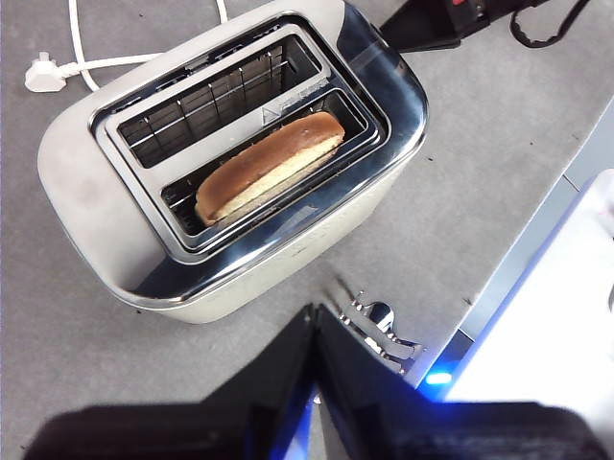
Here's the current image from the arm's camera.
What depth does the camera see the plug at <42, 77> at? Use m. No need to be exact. 0.46
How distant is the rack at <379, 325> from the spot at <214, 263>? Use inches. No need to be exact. 9
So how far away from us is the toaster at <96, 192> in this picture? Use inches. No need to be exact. 10
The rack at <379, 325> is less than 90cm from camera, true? yes
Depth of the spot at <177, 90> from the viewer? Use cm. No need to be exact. 29
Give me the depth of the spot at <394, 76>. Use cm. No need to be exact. 31
